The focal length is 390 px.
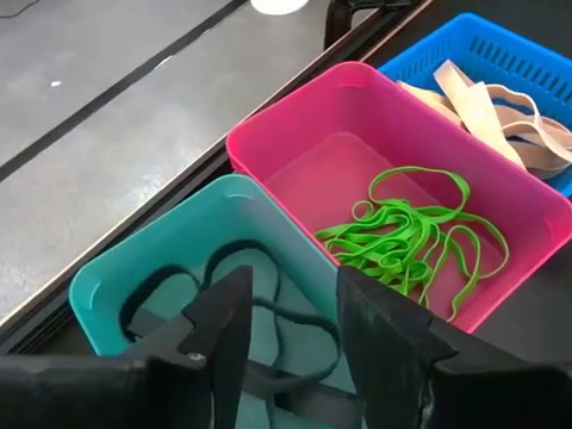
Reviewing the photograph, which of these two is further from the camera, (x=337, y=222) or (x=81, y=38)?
(x=81, y=38)

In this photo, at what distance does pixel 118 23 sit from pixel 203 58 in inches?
22.14

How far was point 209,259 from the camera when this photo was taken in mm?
271

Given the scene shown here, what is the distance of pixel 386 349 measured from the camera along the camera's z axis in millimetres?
74

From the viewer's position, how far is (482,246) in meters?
0.277

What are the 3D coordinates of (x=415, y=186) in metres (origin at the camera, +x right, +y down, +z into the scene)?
(0.100, -0.022, 0.308)

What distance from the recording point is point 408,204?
294mm

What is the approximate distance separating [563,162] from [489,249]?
7.7cm

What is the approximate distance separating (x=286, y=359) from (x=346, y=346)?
0.521 ft

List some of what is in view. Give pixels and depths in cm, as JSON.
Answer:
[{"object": "pink basket", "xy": [352, 100], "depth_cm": 31.1}, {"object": "teal basket", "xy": [131, 280], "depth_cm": 24.3}]

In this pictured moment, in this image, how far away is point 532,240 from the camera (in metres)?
0.247

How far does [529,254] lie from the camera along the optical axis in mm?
243

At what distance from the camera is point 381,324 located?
7.6 cm

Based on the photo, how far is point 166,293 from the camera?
0.260m

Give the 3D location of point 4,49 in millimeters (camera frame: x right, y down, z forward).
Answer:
(-1379, -808, 1784)

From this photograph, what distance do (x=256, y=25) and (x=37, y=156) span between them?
1091mm

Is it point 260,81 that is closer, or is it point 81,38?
point 260,81

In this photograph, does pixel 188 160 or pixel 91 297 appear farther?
pixel 188 160
